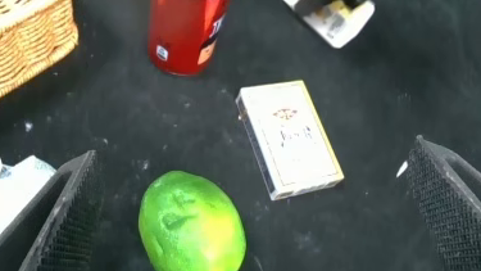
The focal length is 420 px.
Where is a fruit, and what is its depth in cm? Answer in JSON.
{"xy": [191, 230], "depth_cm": 24.6}
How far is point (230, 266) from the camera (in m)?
0.254
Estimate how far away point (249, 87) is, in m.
0.354
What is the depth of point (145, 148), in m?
0.325
